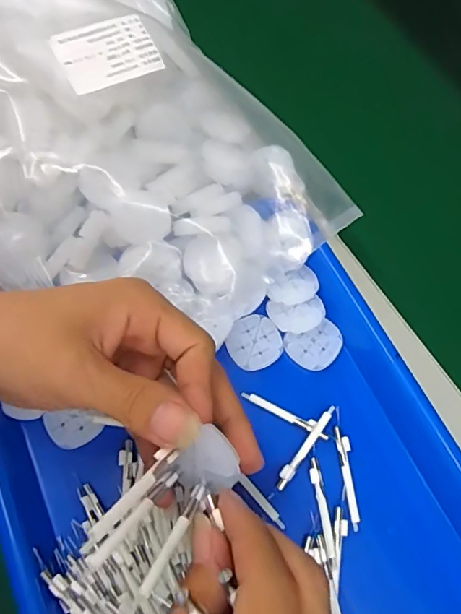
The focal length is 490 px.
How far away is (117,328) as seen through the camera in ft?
0.715

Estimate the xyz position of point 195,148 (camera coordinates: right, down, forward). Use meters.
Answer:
(-0.024, -0.110, 0.336)

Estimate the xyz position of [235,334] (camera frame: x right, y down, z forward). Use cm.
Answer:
(0.3, 1.8, 32.1)

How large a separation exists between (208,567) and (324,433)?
0.138 meters

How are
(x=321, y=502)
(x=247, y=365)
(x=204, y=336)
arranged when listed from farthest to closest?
(x=247, y=365)
(x=321, y=502)
(x=204, y=336)

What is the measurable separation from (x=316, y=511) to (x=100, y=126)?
26.8 centimetres

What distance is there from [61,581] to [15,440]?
8.4cm

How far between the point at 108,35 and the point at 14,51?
0.056 metres

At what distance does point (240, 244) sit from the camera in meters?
0.312

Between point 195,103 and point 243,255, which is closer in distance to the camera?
point 243,255

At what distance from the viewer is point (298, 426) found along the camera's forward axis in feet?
0.996

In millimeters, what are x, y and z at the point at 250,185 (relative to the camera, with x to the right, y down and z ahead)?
(14, -85, 338)

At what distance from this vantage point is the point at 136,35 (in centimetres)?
30.1

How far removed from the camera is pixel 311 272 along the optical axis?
33.1 centimetres

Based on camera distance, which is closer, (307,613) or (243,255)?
(307,613)

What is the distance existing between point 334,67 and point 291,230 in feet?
1.203

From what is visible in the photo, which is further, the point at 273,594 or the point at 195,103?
the point at 195,103

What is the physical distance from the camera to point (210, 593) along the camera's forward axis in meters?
0.176

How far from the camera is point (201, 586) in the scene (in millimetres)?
178

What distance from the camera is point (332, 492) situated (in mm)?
288

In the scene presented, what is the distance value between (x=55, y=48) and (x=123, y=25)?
0.045m

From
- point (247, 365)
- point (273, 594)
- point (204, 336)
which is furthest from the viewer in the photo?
point (247, 365)

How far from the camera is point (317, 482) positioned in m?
0.290
